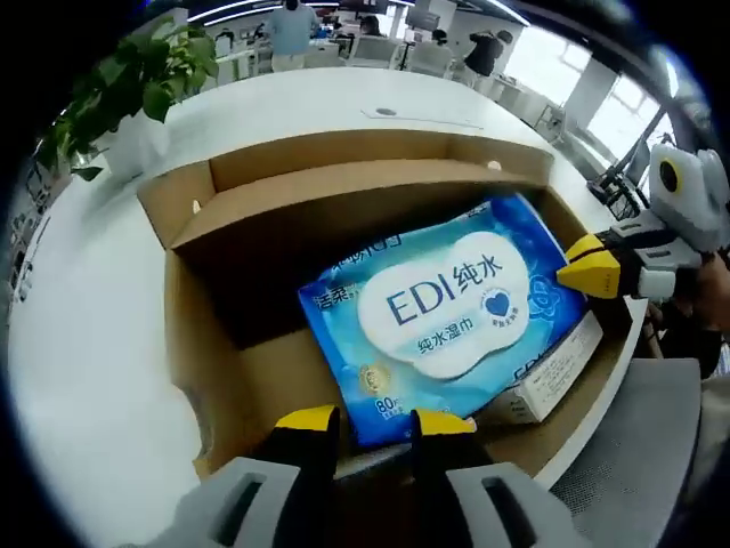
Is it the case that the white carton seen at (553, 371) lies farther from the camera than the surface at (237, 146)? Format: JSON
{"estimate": false}

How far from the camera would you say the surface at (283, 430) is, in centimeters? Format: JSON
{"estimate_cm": 7.4}

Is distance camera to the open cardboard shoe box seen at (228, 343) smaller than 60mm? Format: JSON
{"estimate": false}

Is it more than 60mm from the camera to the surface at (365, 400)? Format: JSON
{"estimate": true}

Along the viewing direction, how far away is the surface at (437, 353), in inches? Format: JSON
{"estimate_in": 4.8}

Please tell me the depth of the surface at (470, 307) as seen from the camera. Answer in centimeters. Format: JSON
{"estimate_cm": 12.6}

